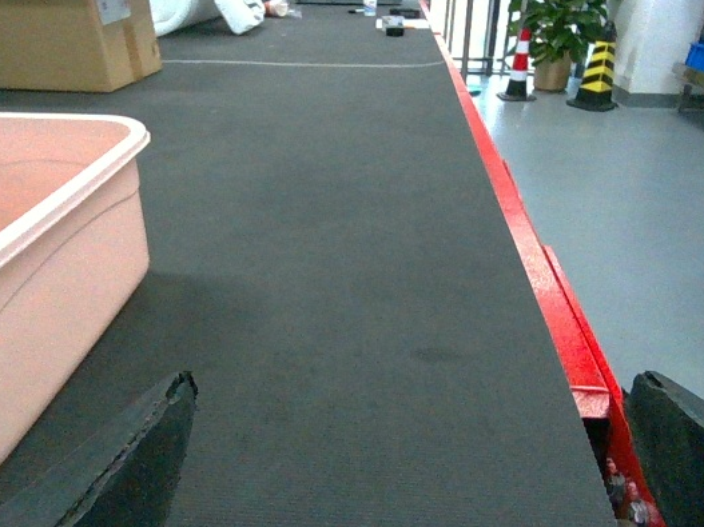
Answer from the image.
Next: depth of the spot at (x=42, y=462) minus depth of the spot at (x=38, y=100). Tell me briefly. Looks like -0.773 m.
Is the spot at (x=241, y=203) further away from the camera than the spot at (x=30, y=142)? yes
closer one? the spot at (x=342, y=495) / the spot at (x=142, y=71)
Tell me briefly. Going with the spot at (x=342, y=495).
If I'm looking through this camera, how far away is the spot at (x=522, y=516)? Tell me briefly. Roughly 0.303 m.
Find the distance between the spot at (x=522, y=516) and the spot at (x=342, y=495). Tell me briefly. roughly 0.105 m
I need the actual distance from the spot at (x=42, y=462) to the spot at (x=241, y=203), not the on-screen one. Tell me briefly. The distance is about 0.402 m.
